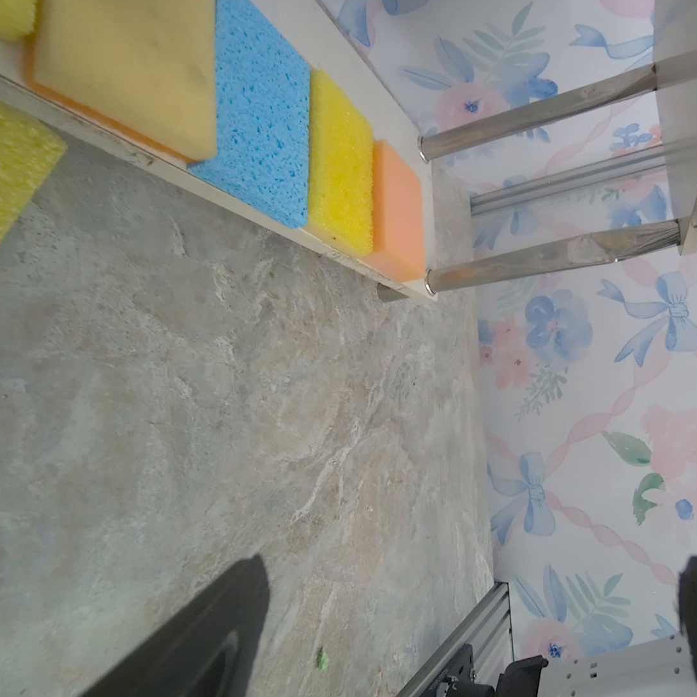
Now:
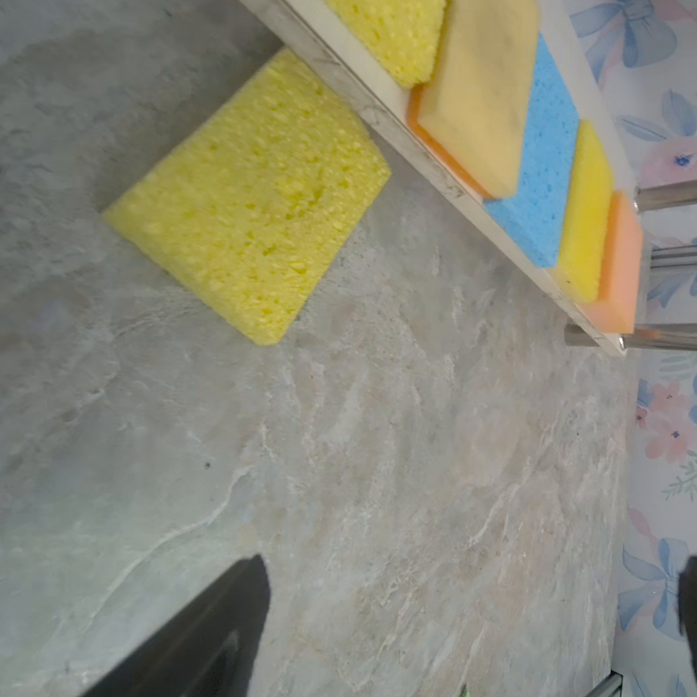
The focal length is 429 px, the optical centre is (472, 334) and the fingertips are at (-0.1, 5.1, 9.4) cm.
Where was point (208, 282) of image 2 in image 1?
out of view
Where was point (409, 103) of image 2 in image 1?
[23, 60]
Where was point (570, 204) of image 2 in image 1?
[314, 159]
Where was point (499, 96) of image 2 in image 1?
[161, 47]
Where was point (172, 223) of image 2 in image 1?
out of view
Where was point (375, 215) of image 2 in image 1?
[65, 199]
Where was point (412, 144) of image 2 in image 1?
[49, 108]
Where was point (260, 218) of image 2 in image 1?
out of view
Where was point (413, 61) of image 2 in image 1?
out of view
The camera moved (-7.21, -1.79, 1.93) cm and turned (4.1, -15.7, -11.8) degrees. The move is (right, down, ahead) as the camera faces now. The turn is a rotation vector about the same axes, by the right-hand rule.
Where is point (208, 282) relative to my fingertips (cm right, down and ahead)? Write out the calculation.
Same point in image 1: out of view, so can't triangulate
Depth ~ 17.5 cm
Right of the camera = (x - centre x) * depth / focal length = (208 - 472) * 17.5 / 429 = -10.8 cm
Down from the camera = (y - centre y) * depth / focal length = (282 - 334) * 17.5 / 429 = -2.1 cm
From the fingertips = (right, down, depth) - fingertips = (-10.8, -2.1, 17.5) - (-0.1, 5.1, 9.4) = (-10.7, -7.2, 8.1) cm
Between the fingers? no
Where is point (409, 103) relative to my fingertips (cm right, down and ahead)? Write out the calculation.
Same point in image 1: (23, 60)
Lens distortion: small
Without the rotation = (23, 60) rotated by (-4.1, 15.7, 11.8) degrees = (274, 90)
Shift in x = 274 - 409 = -135 px
Pixels from centre = 274 - 472 = -198 px
Depth = (focal length * move right - pixels from centre * move ahead) / shift = (429 * (-7.21) - (-198) * 1.93) / (-135) = (-3093.09 - (-382.14)) / (-135) = -2710.95 / (-135) = 20.1 cm
Right of the camera ~ -2.9 cm
Down from the camera ~ -10.1 cm
From the fingertips = (right, down, depth) - fingertips = (-2.9, -10.1, 20.1) - (-0.1, 5.1, 9.4) = (-2.8, -15.2, 10.7) cm
Between the fingers? no
